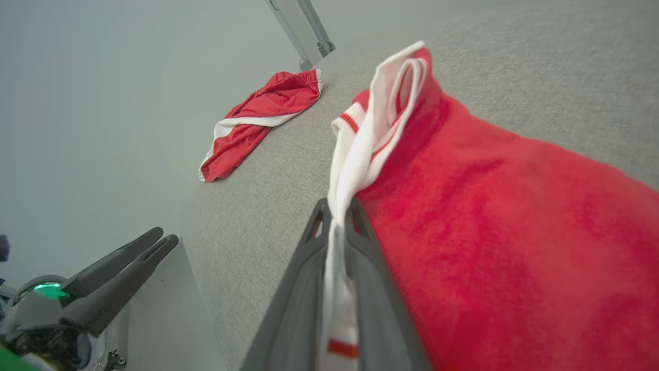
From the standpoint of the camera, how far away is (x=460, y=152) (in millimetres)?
146

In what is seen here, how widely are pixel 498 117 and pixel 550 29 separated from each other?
4.46 inches

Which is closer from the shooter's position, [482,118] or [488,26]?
[482,118]

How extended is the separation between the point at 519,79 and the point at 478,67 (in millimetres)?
46

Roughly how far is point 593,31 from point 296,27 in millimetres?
904

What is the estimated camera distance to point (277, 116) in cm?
47.1

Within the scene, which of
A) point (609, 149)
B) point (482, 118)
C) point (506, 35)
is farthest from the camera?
point (506, 35)

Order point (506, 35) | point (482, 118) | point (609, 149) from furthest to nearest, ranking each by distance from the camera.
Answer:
point (506, 35), point (482, 118), point (609, 149)

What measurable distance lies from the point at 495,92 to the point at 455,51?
0.327ft

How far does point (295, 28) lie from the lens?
2.921ft

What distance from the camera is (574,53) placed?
174 mm

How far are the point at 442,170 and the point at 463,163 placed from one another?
12 mm

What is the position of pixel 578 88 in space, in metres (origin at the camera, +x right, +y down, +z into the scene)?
(0.157, -0.060, 0.153)

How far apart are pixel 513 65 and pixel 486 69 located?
2.0cm

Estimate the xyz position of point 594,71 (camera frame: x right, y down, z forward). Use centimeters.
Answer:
(17.0, -7.2, 15.4)

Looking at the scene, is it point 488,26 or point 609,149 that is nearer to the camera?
point 609,149

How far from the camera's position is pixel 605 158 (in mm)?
120

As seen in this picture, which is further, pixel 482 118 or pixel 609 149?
pixel 482 118

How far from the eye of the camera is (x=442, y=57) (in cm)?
26.6

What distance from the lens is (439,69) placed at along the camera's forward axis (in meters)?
0.252

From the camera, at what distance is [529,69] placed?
0.186 metres

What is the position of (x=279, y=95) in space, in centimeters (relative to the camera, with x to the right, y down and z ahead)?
(-9.9, -17.5, 49.9)

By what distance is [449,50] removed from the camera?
27.0cm
